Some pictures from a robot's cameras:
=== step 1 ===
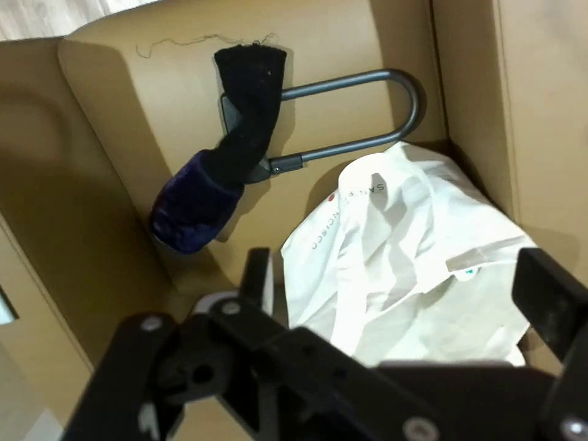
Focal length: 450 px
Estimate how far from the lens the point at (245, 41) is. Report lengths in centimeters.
63.9 cm

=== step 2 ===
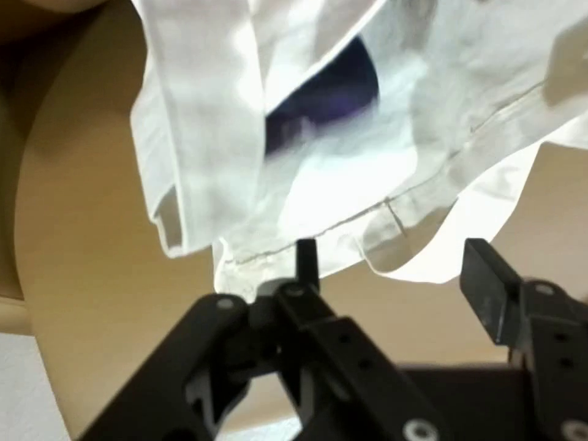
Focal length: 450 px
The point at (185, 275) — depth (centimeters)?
41.0 cm

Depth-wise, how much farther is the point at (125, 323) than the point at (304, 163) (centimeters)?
11.8 cm

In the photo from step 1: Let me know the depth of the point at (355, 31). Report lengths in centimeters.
62.5 cm

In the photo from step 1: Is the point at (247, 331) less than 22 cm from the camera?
yes

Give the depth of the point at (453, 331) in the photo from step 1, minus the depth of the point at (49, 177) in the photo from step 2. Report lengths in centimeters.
12.9 cm

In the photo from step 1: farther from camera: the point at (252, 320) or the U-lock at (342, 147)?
the U-lock at (342, 147)

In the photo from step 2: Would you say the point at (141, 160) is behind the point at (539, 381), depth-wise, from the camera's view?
yes

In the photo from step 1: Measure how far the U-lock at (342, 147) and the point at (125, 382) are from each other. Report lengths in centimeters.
62.8 cm

